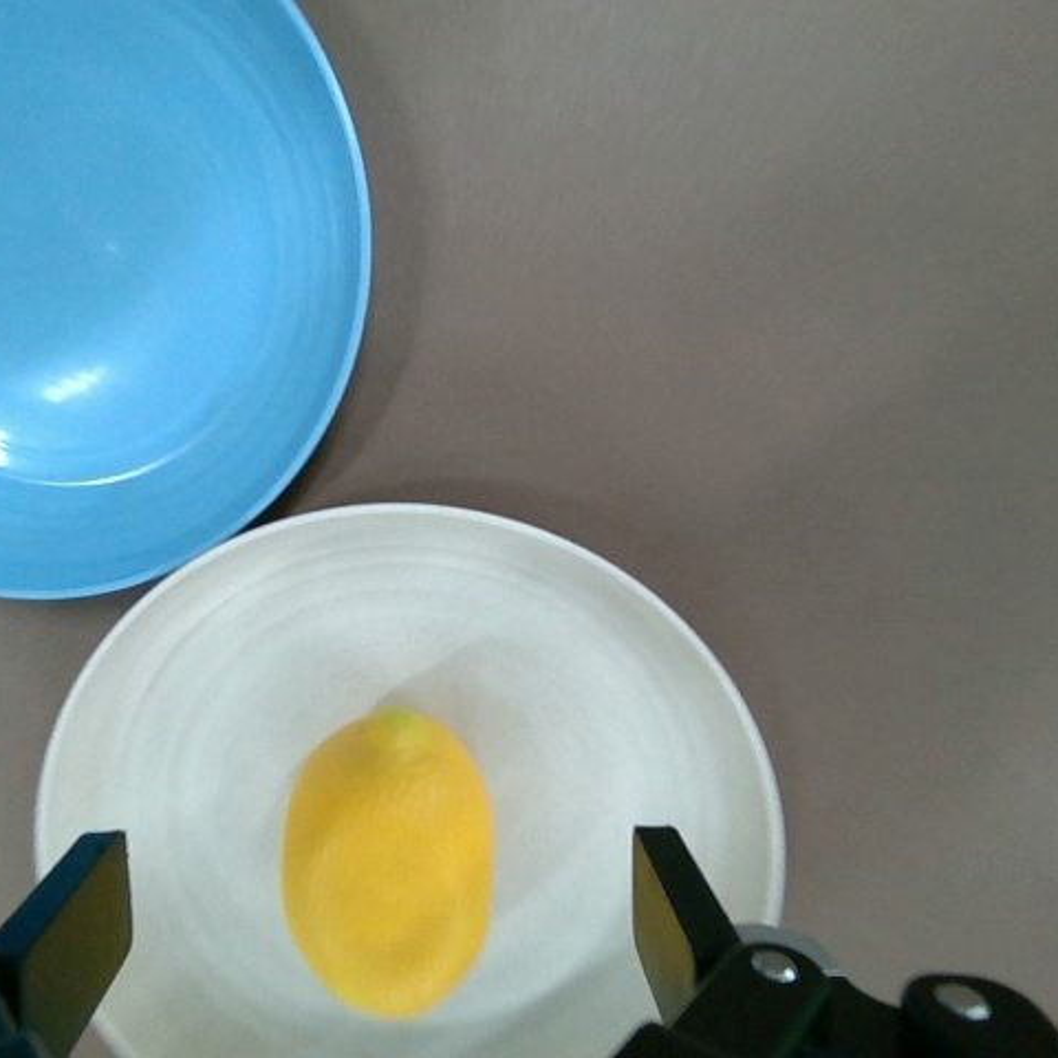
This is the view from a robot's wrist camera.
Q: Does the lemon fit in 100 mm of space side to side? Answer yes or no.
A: yes
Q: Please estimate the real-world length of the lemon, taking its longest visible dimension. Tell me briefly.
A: 82 mm.
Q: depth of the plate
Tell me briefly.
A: About 262 mm from the camera.
